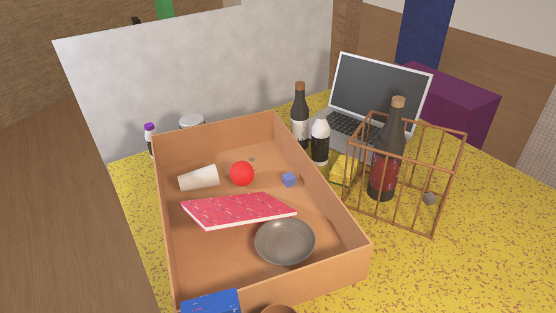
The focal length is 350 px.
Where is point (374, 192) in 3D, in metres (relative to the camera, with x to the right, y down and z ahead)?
(0.266, 0.098, 0.960)

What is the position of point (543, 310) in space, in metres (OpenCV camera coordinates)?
(0.540, 0.314, 0.708)

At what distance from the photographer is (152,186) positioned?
3.445ft

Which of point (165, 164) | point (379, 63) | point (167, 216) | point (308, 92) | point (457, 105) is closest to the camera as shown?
point (167, 216)

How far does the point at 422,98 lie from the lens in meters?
1.147

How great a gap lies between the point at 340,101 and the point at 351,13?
4.653 ft

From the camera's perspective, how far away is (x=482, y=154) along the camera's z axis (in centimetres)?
112.2

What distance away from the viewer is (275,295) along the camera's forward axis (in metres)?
0.684

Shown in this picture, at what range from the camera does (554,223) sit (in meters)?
0.886

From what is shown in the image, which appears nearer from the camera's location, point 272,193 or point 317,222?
point 317,222

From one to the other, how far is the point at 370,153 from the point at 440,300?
0.506 metres

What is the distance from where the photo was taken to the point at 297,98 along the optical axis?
1071 mm

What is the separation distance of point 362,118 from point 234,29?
23.34 inches

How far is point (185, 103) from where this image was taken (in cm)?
137.5

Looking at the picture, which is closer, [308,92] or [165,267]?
[165,267]

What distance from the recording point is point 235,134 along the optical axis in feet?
3.789

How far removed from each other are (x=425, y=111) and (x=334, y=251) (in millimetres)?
1544

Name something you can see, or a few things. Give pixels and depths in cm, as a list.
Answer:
- cube (429, 199): 93.7 cm
- bottle (390, 143): 85.5 cm
- laptop (368, 93): 126.2 cm
- block (288, 179): 100.4 cm
